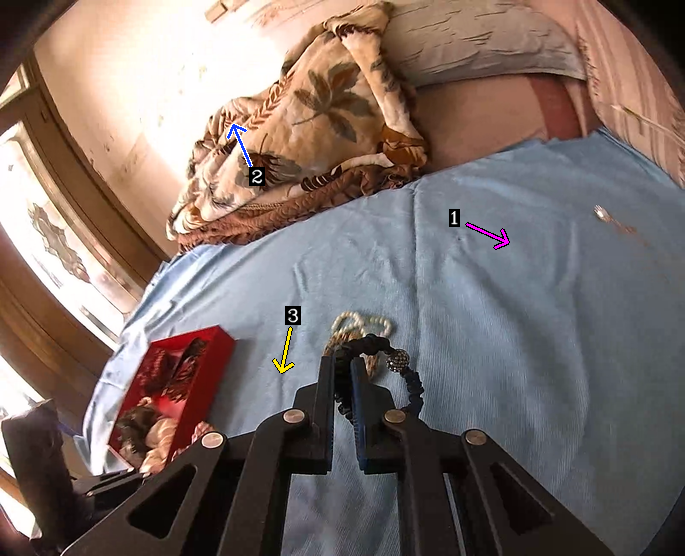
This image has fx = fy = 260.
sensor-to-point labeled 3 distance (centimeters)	26.7
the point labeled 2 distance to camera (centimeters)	54.9
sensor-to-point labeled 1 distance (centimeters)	22.6
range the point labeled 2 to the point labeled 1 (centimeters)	68.0
